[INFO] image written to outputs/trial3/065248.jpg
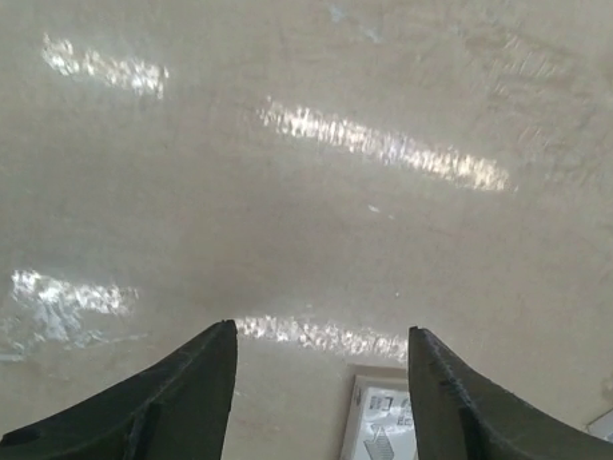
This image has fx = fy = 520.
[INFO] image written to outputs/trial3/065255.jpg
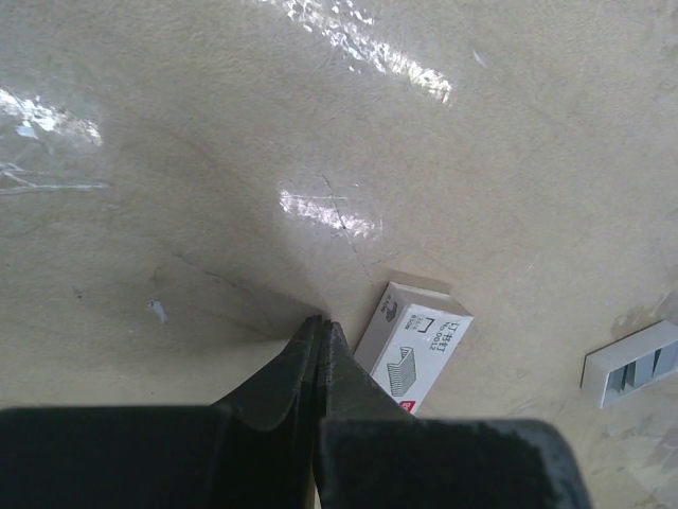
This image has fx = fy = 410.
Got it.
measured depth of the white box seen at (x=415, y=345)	14.9 centimetres.
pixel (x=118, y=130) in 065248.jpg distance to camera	21.1 centimetres.
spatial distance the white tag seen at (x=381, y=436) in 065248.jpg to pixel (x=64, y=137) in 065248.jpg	18.1 centimetres.
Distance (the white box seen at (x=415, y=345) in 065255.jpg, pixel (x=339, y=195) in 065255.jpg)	6.1 centimetres.
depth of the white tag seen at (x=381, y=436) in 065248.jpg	23.0 centimetres.
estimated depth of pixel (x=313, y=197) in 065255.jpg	12.6 centimetres.
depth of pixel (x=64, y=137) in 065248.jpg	20.8 centimetres.
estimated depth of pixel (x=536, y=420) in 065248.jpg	7.7 centimetres.
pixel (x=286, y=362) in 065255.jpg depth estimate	9.8 centimetres.
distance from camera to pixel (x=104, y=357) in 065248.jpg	22.1 centimetres.
